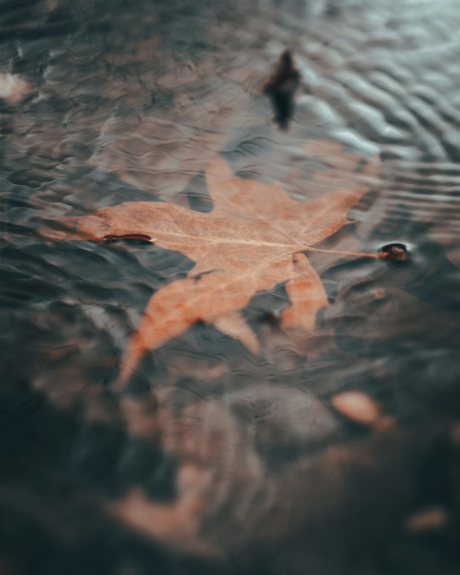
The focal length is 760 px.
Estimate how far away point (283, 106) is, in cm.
39.2
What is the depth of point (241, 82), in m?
0.409
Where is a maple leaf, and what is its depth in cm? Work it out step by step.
Position in the image: (223, 255)
Endpoints: (42, 236), (347, 222)
Span in the image = √((347 - 42)² + (236 - 222)²) = 305 px
Real span ≈ 13.2 cm
Depth = focal length · real span / span in the image = 760 · 13.2 / 305 = 32.9 cm
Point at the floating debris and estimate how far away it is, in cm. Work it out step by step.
Position in the image: (283, 89)
Endpoints: (280, 129), (286, 50)
Span in the image = √((286 - 280)² + (129 - 50)²) = 79 px
Real span ≈ 4.2 cm
Depth = focal length · real span / span in the image = 760 · 4.2 / 79 = 40.4 cm
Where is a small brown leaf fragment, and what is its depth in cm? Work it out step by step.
Position in the image: (356, 407)
Endpoints: (333, 397), (380, 417)
Span in the image = √((380 - 333)² + (417 - 397)²) = 51 px
Real span ≈ 1.9 cm
Depth = focal length · real span / span in the image = 760 · 1.9 / 51 = 28.3 cm
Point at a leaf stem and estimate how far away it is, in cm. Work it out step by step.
Position in the image: (347, 253)
Endpoints: (305, 248), (384, 256)
Span in the image = √((384 - 305)² + (256 - 248)²) = 79 px
Real span ≈ 3.5 cm
Depth = focal length · real span / span in the image = 760 · 3.5 / 79 = 33.7 cm
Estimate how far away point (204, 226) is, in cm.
33.4
